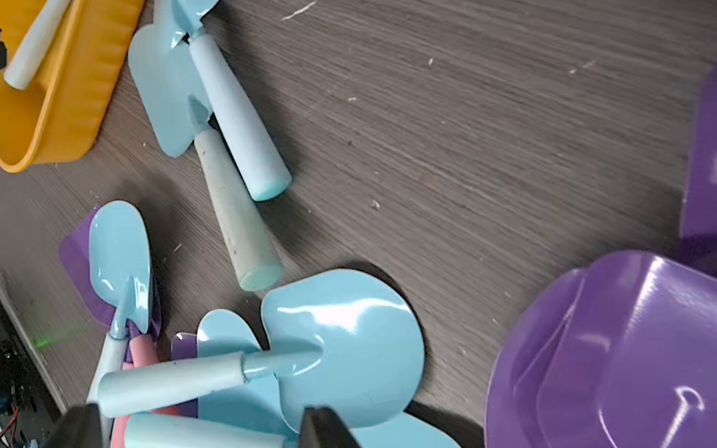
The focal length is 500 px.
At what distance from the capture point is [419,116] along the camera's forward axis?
0.834ft

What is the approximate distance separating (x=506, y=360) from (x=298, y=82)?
162mm

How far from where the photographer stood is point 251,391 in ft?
0.975

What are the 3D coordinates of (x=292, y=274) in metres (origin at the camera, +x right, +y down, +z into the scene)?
(-0.040, 0.027, 0.296)

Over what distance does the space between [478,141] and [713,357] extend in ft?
0.329

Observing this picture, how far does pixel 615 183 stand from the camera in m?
0.224

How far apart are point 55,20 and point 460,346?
0.403 m

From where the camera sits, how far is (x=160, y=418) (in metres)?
0.301

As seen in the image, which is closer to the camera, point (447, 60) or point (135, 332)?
point (447, 60)

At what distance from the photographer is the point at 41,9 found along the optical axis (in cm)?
38.8

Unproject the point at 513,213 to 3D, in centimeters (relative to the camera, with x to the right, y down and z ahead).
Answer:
(6.1, -0.6, 24.1)

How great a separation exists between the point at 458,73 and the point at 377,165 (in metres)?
0.056

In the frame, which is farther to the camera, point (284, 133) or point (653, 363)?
point (284, 133)

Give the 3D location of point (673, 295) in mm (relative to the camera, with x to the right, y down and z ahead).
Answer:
(91, 18, 193)

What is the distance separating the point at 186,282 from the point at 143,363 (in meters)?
0.061

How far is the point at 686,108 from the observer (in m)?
0.213

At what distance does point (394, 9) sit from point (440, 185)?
0.278 feet

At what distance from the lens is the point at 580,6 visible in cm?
22.2

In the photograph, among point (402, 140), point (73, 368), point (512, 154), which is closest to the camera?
point (512, 154)

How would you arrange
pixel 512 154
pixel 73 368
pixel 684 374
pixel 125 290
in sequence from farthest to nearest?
1. pixel 73 368
2. pixel 125 290
3. pixel 512 154
4. pixel 684 374

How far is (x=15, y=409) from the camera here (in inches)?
17.35

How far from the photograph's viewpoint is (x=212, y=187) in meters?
0.289

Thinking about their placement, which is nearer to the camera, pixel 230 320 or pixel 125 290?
pixel 230 320
